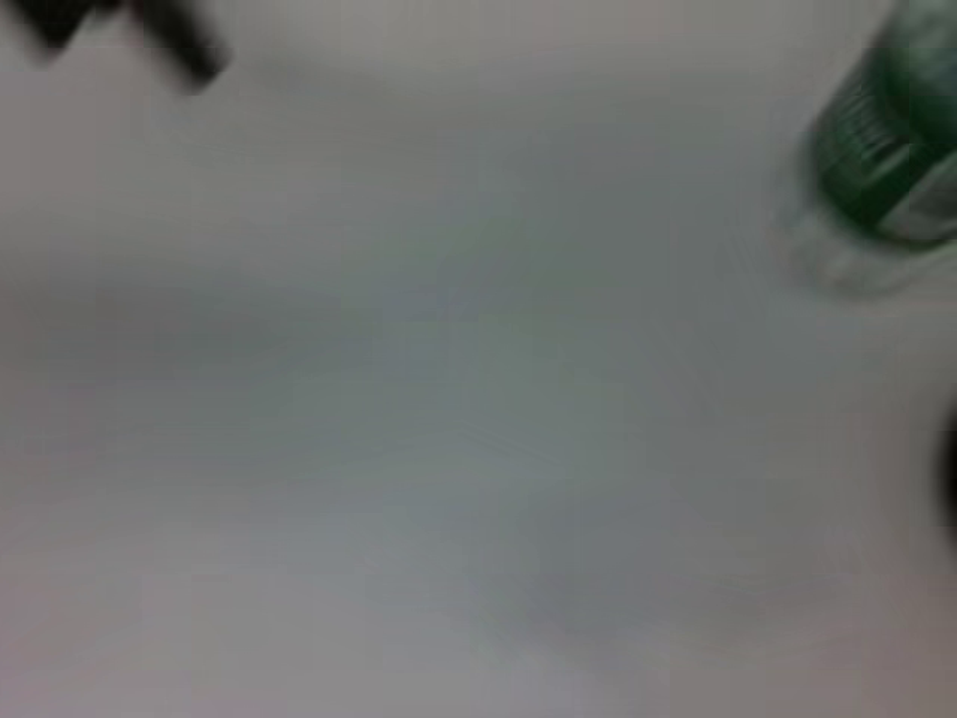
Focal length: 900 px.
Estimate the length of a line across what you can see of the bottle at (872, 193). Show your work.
True span ≈ 8.2 cm
Endpoints: (872, 38), (872, 293)
Span in pixels = 293 - 38 = 255 px
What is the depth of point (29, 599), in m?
0.243
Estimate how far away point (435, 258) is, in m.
0.291
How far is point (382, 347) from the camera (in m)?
0.279
